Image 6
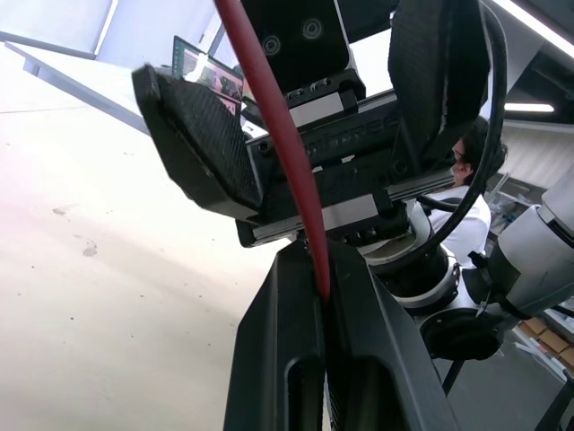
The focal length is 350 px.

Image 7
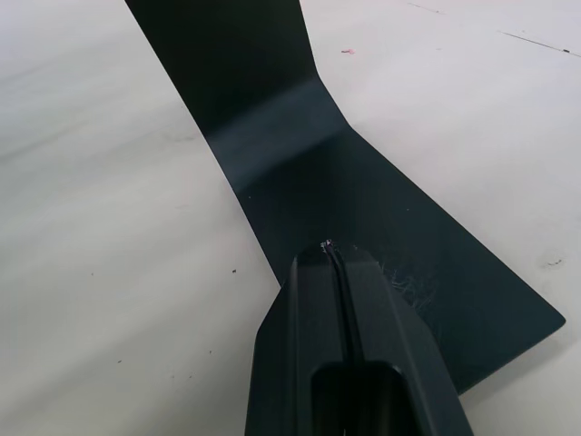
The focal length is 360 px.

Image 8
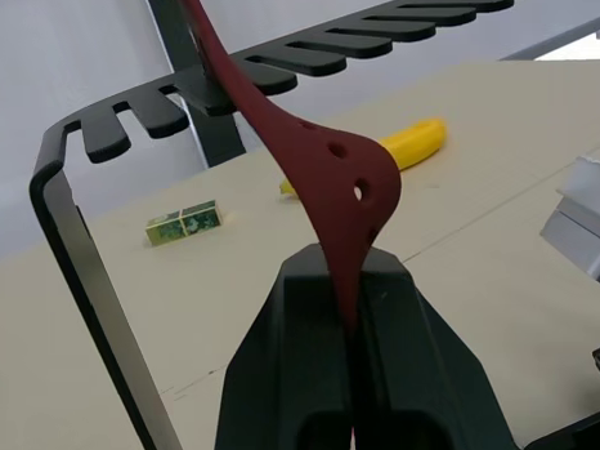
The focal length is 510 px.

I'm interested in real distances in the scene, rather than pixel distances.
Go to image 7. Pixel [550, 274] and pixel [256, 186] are 9.7 cm apart.
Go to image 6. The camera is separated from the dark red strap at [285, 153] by 5.9 cm.
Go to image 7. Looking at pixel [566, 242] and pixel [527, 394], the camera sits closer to pixel [527, 394].
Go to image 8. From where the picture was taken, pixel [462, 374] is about 6.5 cm away.
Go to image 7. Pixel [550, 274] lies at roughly 10.0 cm from the camera.
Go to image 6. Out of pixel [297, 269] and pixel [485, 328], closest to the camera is pixel [297, 269].
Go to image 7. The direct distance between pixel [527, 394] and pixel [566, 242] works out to 5.1 cm.
